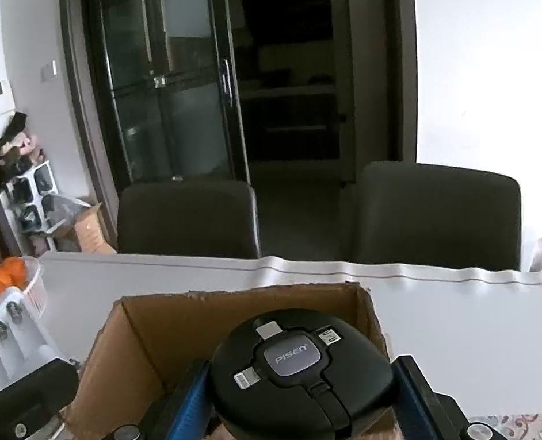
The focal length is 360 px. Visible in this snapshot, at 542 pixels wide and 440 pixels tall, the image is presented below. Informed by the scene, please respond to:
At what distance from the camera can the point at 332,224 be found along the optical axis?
2232mm

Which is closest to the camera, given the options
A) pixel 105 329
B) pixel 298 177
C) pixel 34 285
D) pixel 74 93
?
pixel 105 329

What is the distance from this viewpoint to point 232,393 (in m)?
0.09

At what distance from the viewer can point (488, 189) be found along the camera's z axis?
0.65 metres

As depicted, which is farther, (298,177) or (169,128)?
(298,177)

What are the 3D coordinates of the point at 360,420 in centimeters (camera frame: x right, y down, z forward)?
(2.5, 5.6, 8.5)

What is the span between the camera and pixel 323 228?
2.21 m

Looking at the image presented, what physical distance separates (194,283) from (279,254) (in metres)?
1.40

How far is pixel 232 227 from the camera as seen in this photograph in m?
0.69

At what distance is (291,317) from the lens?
112 millimetres

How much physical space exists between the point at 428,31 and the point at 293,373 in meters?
1.32

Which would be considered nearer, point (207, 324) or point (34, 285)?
point (207, 324)

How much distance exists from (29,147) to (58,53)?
1.823 feet

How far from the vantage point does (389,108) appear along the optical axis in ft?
4.64

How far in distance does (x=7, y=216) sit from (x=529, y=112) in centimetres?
265.4

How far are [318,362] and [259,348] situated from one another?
0.02 m

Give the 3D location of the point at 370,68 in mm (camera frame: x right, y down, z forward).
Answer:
(401, -658, 1368)

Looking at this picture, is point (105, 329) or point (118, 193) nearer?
point (105, 329)

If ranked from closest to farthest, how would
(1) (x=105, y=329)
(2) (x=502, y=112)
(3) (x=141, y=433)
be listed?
(3) (x=141, y=433) → (1) (x=105, y=329) → (2) (x=502, y=112)

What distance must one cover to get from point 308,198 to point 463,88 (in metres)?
1.64

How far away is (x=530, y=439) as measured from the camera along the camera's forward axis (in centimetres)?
24.4

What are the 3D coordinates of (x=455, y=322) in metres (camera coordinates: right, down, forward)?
(0.257, 0.137, 0.430)

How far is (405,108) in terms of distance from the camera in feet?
3.92
